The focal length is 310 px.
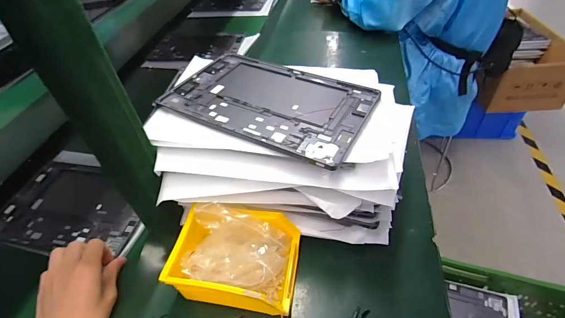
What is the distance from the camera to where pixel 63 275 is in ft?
1.12

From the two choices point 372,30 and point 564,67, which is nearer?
point 372,30

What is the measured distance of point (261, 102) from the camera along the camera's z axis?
1.363 feet

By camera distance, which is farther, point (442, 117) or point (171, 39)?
point (442, 117)

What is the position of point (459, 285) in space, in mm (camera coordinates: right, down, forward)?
(499, 357, 896)

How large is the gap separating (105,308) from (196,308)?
105 mm

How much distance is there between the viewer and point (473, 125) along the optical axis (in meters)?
1.43

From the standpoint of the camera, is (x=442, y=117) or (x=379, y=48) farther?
(x=442, y=117)

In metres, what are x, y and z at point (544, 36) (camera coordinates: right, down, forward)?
(1.019, -0.476, 1.276)

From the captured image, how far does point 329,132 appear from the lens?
14.54 inches

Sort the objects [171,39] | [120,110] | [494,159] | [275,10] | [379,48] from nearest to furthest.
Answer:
[120,110], [379,48], [171,39], [275,10], [494,159]

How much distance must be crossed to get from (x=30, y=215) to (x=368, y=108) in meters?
0.56

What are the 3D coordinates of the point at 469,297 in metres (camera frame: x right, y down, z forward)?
(0.510, 0.378, 0.870)

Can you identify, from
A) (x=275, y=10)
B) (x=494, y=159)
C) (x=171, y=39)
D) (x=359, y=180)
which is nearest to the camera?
(x=359, y=180)

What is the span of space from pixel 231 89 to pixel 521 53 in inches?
58.78

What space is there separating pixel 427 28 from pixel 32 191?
1.02 metres

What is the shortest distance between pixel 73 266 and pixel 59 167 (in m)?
0.30

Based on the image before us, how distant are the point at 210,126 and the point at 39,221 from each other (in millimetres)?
359

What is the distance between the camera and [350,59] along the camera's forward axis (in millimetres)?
816

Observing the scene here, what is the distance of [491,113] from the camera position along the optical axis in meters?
1.32

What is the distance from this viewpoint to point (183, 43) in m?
0.94

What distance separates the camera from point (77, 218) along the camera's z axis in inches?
19.31

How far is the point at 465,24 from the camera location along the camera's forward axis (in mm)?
872
